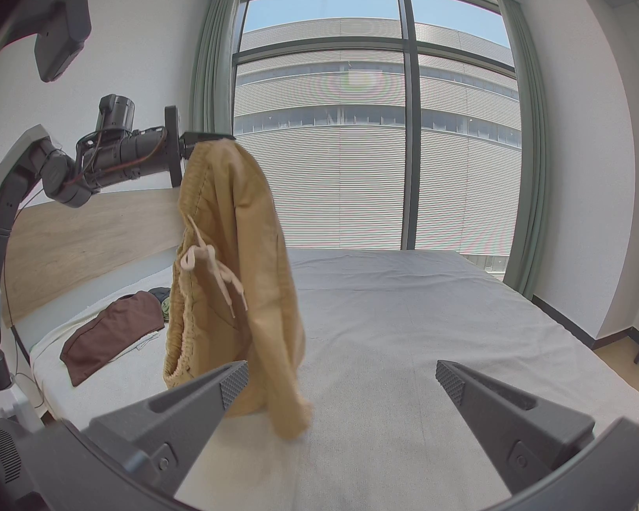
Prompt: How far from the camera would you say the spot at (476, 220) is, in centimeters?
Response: 126.3 cm

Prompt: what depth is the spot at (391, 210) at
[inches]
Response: 57.6 in

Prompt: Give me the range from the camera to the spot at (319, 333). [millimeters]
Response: 539 mm

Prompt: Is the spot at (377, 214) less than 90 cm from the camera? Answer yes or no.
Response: no

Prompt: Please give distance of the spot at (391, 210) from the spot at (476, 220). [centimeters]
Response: 67.5 cm

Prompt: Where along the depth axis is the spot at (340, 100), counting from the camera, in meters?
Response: 1.288 m

